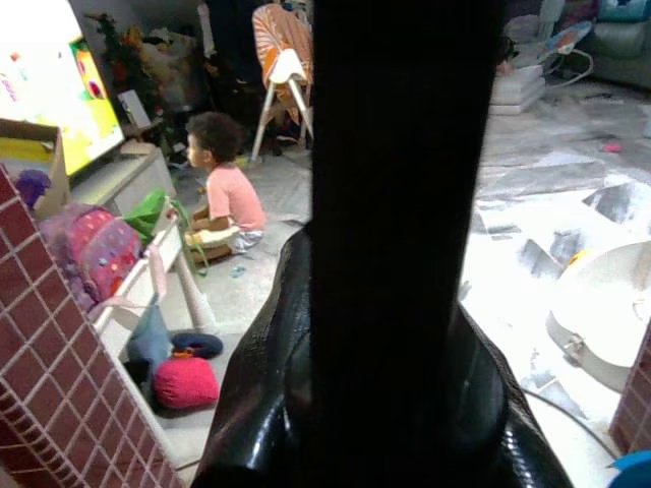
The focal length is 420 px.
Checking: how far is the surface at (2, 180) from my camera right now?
491 millimeters.
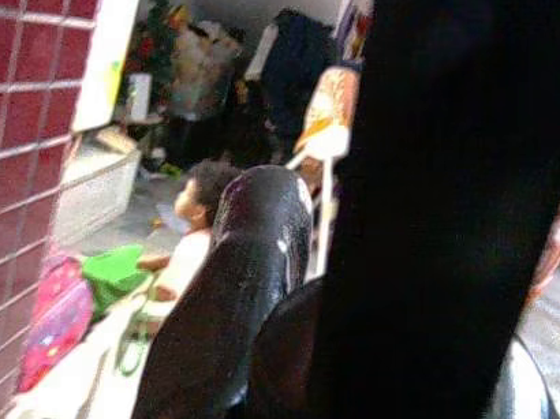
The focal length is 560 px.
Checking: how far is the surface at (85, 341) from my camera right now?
896 millimeters.
